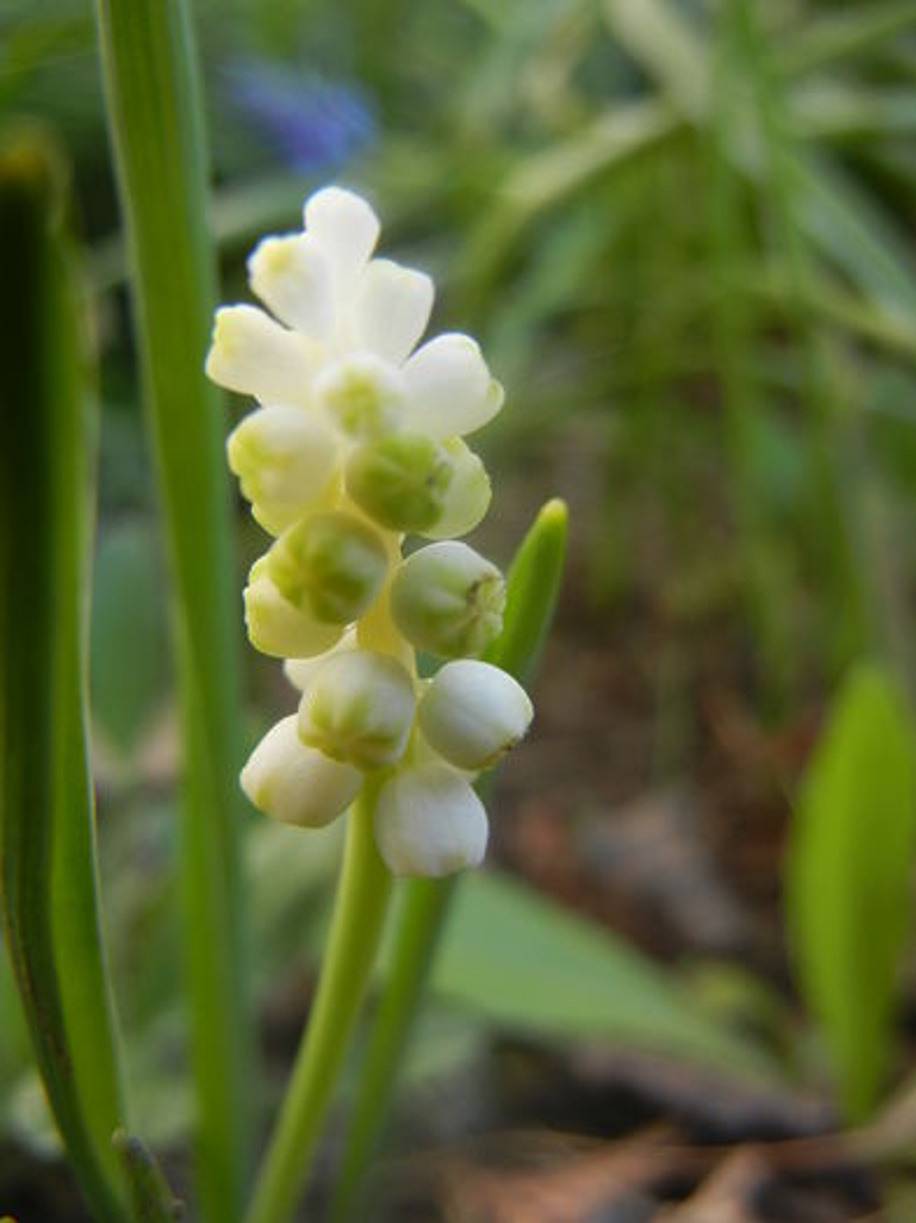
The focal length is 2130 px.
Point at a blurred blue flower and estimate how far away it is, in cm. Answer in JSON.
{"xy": [304, 115], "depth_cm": 24.8}
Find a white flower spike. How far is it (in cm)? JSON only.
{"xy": [348, 541], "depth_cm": 7.4}
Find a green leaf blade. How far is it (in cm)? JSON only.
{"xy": [569, 979], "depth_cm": 15.1}
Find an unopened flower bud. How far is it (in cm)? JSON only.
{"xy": [297, 779], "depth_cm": 7.9}
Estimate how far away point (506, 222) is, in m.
0.222
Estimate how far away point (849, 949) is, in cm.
15.3
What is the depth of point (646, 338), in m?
0.245
